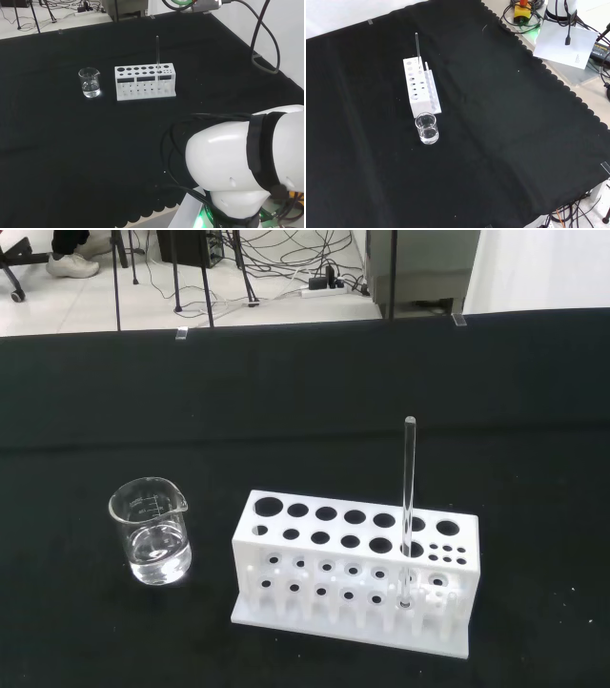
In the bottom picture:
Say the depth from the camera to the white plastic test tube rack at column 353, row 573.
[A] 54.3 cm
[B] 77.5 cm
A
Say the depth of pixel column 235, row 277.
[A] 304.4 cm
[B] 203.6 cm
A
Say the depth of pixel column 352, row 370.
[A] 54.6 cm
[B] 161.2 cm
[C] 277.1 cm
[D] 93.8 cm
D
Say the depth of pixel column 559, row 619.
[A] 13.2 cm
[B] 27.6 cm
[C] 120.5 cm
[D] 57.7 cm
D
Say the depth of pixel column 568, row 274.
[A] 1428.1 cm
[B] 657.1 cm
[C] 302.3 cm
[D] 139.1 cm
D
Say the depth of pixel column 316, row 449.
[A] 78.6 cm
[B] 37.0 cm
A
